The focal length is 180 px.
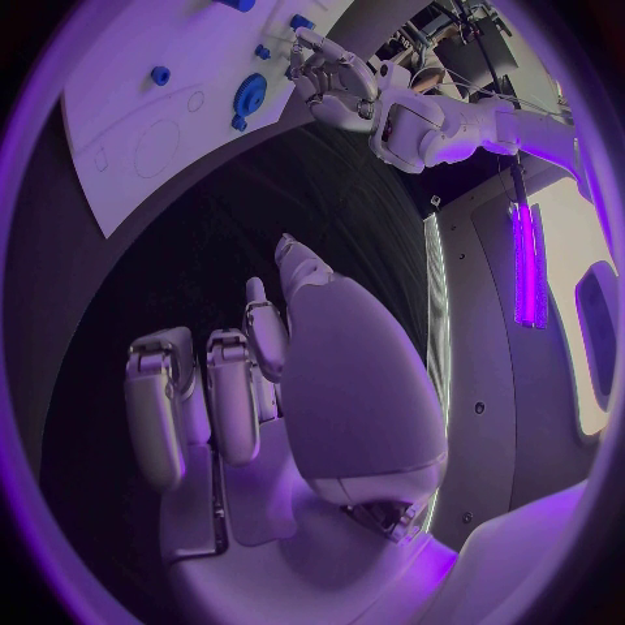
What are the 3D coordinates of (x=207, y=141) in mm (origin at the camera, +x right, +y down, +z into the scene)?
(-149, -204, 189)

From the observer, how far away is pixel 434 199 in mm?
2394

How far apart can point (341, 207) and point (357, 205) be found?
0.24 meters

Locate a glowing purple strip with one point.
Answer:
(524, 259)

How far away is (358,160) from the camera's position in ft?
5.05

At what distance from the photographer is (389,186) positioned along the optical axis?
6.391 feet

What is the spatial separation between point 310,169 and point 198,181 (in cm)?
95.0

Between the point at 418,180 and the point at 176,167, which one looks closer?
the point at 176,167

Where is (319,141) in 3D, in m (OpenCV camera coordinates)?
(0.098, -1.111, 1.166)

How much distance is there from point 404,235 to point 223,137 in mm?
2114

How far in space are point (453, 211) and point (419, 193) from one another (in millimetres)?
666

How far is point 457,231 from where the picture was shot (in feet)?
6.04

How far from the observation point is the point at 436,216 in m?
2.40

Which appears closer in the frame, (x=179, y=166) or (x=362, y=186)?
(x=179, y=166)

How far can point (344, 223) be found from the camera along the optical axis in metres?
1.12

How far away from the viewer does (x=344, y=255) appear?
105.8cm

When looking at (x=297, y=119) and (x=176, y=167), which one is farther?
(x=297, y=119)

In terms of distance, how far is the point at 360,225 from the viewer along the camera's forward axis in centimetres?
123.8
